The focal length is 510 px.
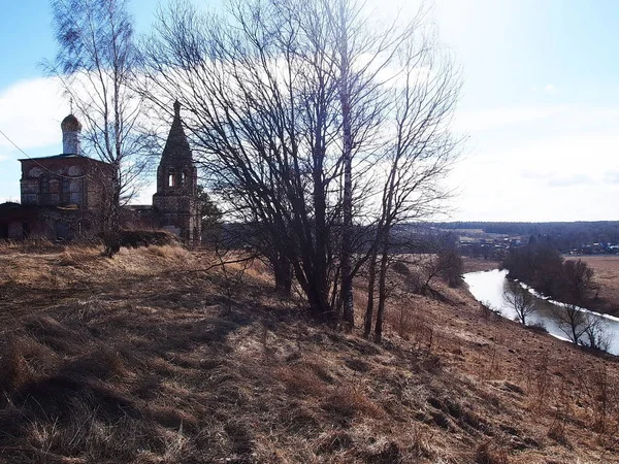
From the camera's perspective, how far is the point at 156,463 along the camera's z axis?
320cm

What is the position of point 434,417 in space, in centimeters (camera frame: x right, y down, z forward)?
(123, 182, 502)

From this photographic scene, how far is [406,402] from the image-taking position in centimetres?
515

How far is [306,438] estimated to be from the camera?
385cm

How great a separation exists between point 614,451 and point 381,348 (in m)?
3.66

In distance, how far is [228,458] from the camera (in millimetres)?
3391

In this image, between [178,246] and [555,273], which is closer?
[178,246]

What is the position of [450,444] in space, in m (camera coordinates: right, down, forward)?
(1.22, 1.84, 4.40)

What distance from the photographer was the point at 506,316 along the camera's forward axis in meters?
32.2

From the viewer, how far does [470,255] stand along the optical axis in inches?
2761

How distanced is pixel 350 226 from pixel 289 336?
3.36 metres

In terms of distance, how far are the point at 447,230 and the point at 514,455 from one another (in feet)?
23.6

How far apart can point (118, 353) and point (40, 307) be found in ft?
7.71

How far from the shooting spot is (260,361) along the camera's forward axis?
538cm

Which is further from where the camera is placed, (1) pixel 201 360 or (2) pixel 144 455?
(1) pixel 201 360

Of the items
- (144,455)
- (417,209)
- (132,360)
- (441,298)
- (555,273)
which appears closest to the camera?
(144,455)

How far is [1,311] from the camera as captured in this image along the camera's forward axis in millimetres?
5816

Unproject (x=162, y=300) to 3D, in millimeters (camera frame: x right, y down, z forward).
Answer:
(-2180, 1017, 7555)

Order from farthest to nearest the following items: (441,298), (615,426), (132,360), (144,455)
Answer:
1. (441,298)
2. (615,426)
3. (132,360)
4. (144,455)

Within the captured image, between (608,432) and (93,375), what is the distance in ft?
18.1

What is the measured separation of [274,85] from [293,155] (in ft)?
4.55

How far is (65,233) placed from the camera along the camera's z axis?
24.2 meters

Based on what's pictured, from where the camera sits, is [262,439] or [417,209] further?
[417,209]
